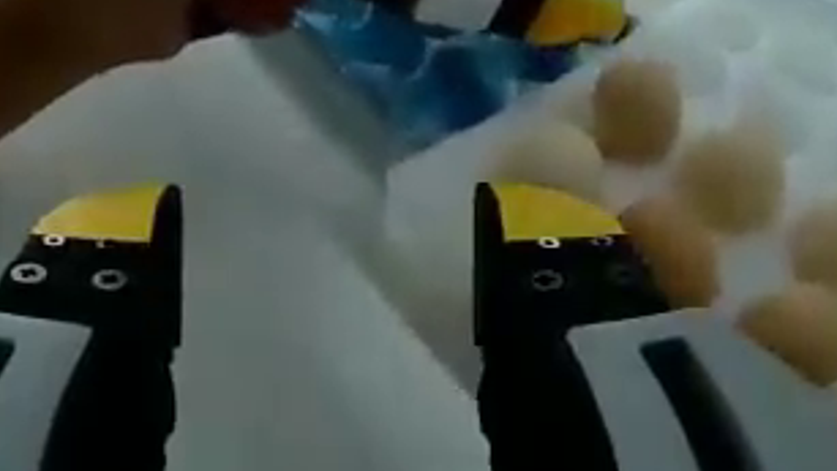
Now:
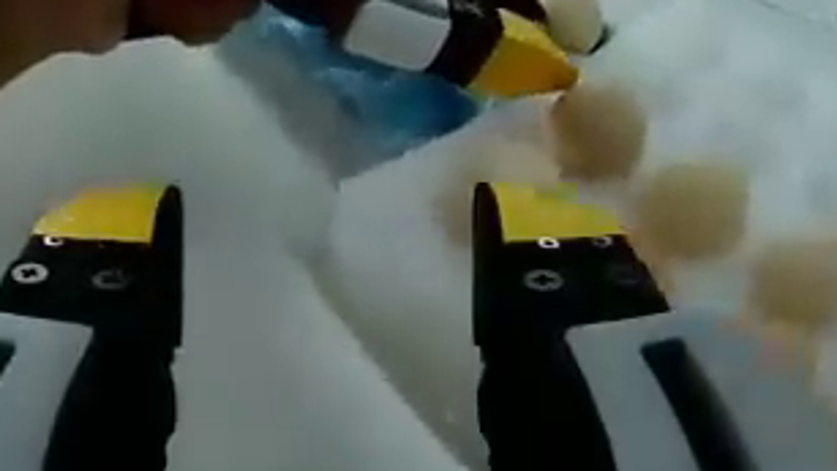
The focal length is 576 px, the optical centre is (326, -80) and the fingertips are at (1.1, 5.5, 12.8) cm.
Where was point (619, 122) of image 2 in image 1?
[655, 103]
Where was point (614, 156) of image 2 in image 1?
[652, 136]
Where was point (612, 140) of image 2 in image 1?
[649, 120]
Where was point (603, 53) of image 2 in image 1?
[631, 40]
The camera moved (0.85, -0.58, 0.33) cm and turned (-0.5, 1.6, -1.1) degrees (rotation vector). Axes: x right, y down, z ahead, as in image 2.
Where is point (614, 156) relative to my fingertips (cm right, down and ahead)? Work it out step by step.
Same point in image 1: (652, 136)
Lens distortion: noticeable, but triangulation still works here
Without the rotation = (652, 136) rotated by (0.5, -1.6, 1.1) degrees = (626, 133)
Parallax in y = 133 - 156 = -23 px
Pixels from centre = 133 - (-80) = 213 px
Depth = (focal length · move down - pixels from centre · move ahead) / parallax = (576 · (-0.58) - 213 · 0.33) / (-23) = (-334.08 - 70.29) / (-23) = -404.37 / (-23) = 17.6 cm
Right of the camera ≈ 10.4 cm
Down from the camera ≈ 8.5 cm
From the fingertips = (right, down, depth) - fingertips = (10.4, 8.5, 17.6) - (1.1, 5.5, 12.8) = (9.3, 3.0, 4.8) cm
Between the fingers? no
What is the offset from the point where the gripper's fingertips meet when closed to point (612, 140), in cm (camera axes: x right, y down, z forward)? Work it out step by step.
Same point in image 1: (649, 120)
Lens distortion: noticeable, but triangulation still works here
Without the rotation = (649, 120) rotated by (0.5, -1.6, 1.1) degrees = (623, 117)
Parallax in y = 117 - 140 = -23 px
Pixels from centre = 117 - (-80) = 197 px
Depth = (focal length · move down - pixels from centre · move ahead) / parallax = (576 · (-0.58) - 197 · 0.33) / (-23) = (-334.08 - 65.01) / (-23) = -399.09 / (-23) = 17.4 cm
Right of the camera ≈ 10.1 cm
Down from the camera ≈ 7.7 cm
From the fingertips = (right, down, depth) - fingertips = (10.1, 7.7, 17.4) - (1.1, 5.5, 12.8) = (9.0, 2.2, 4.6) cm
Between the fingers? no
